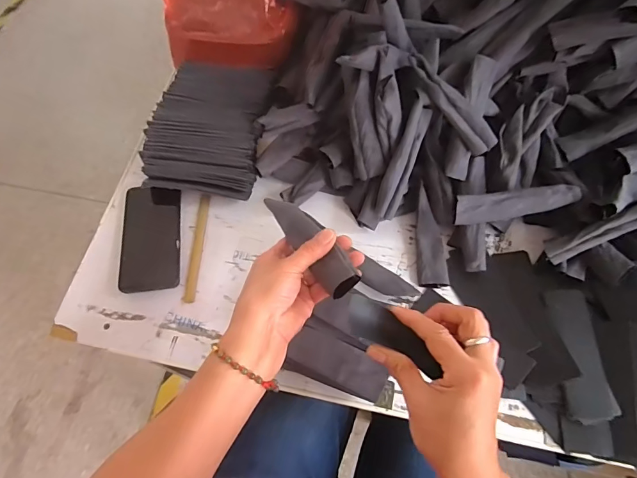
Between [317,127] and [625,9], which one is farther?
[317,127]

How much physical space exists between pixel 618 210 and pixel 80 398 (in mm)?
1397

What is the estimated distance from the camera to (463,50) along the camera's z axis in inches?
21.54

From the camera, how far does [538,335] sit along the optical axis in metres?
0.512

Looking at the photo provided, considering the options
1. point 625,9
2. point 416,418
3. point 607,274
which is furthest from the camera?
point 607,274

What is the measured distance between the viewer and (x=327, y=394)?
1.643 ft

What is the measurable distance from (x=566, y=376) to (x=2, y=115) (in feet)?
7.825

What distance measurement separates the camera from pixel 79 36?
209.4 cm

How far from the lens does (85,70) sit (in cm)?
208.6

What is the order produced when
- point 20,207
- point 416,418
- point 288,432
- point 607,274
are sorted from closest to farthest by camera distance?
point 416,418 → point 607,274 → point 288,432 → point 20,207

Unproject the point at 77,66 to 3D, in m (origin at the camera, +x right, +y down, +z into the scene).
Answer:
(-1.205, -0.858, 2.077)

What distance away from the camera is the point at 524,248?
567 mm

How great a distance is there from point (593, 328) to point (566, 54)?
33.5 centimetres

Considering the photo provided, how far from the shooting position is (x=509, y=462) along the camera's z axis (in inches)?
44.99

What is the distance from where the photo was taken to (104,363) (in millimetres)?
1268

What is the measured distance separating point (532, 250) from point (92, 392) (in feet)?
4.146

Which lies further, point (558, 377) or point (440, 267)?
point (440, 267)

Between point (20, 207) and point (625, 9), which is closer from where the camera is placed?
point (625, 9)

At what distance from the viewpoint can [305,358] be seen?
481 mm

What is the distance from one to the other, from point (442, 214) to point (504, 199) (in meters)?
0.077

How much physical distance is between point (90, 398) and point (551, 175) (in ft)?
4.352

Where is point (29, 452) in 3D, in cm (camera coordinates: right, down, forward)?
(-82.3, 60.8, 116.5)

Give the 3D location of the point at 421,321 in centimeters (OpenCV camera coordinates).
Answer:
(8.4, 6.8, 33.8)
